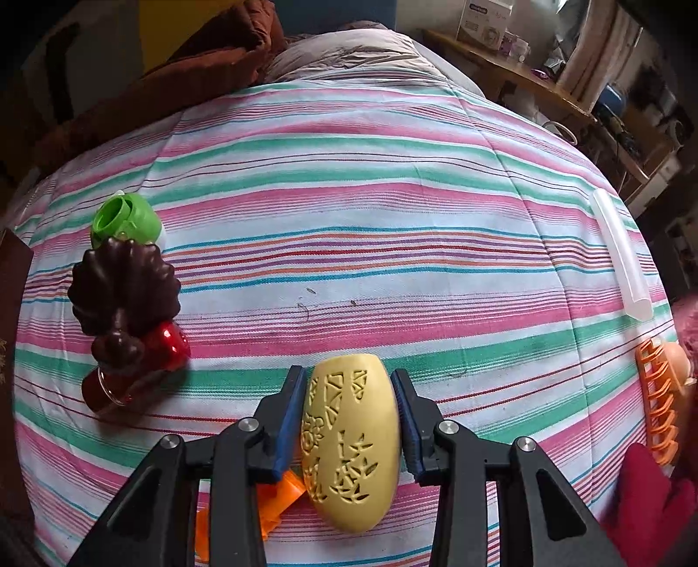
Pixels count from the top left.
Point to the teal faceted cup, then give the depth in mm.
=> No teal faceted cup visible
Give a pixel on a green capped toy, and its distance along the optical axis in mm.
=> (127, 218), 126 mm
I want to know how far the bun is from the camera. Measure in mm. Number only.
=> Bun not found
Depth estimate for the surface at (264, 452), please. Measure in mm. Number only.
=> 72
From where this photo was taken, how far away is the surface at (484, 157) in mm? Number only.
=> 217
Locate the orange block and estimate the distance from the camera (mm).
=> (279, 497), 92 mm
